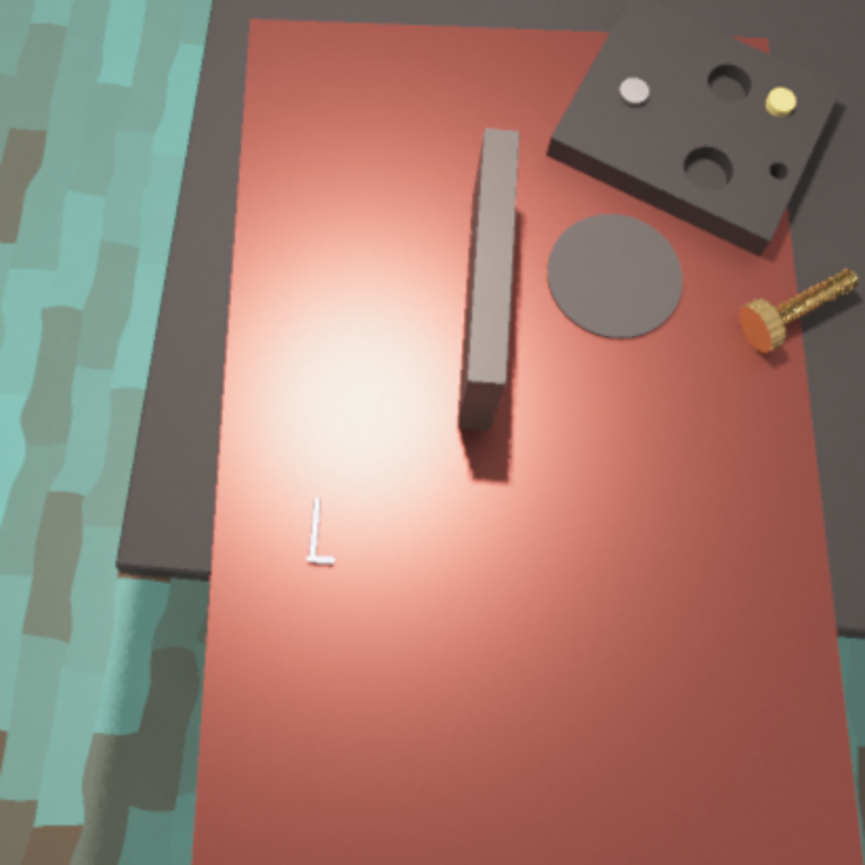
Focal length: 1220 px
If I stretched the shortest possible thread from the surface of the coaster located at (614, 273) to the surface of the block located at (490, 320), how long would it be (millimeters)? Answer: 36
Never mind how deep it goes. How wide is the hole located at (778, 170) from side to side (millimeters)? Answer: 15
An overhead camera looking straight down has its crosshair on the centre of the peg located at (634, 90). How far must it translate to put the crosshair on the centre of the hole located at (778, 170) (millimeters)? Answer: 127
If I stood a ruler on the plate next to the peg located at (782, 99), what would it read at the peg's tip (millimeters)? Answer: 8
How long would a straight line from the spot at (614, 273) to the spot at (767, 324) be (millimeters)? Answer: 120
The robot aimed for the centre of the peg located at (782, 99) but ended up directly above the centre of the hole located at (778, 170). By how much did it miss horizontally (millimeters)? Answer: 59
